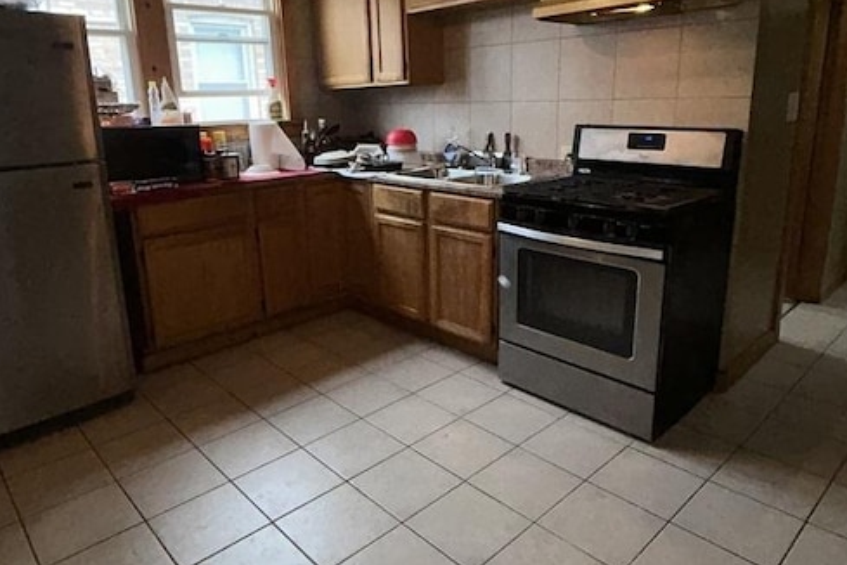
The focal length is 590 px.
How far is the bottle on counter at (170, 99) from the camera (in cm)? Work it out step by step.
Opposite edges: (166, 78), (166, 125)
Actual size: about 27.0 cm
Apparent size = 125 - 78 = 47 px
Depth = focal length * actual size / apparent size = 590 * 27.0 / 47 = 338.9 cm
